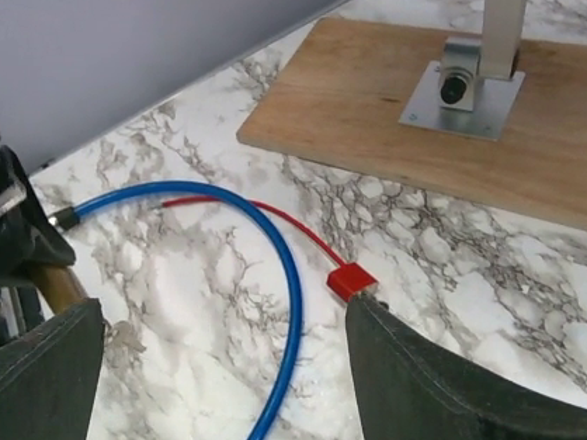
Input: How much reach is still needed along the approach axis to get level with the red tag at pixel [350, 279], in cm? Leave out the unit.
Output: 19.9
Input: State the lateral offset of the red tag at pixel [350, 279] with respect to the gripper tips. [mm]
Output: right: 97
